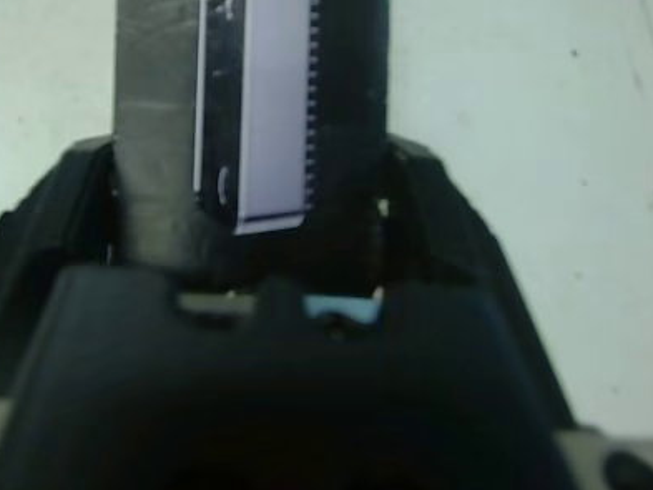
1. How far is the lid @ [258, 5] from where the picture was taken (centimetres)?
The camera is 9.9 centimetres from the lid @ [258, 5].
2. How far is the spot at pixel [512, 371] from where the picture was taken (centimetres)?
The camera is 5.4 centimetres from the spot at pixel [512, 371].
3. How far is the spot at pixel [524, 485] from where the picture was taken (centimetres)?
The camera is 4.6 centimetres from the spot at pixel [524, 485].
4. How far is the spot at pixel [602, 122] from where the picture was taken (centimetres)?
The camera is 21.5 centimetres from the spot at pixel [602, 122].
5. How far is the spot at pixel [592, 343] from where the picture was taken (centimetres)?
The camera is 19.1 centimetres from the spot at pixel [592, 343].
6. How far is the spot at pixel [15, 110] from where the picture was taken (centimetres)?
The camera is 13.1 centimetres from the spot at pixel [15, 110].
